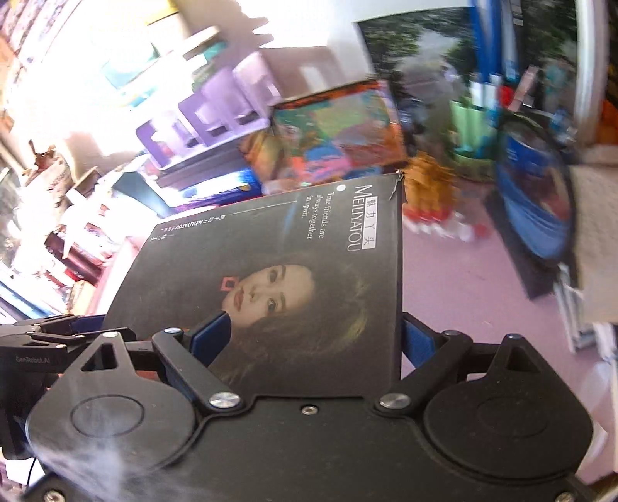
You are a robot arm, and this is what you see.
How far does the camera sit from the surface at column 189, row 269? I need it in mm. 186 millimetres
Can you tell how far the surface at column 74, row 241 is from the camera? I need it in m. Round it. 0.66 metres
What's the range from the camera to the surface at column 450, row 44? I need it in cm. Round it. 31 centimetres
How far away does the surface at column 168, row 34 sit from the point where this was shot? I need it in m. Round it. 0.30 metres
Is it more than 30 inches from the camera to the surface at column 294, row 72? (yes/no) no
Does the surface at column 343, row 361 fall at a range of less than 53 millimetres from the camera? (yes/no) no
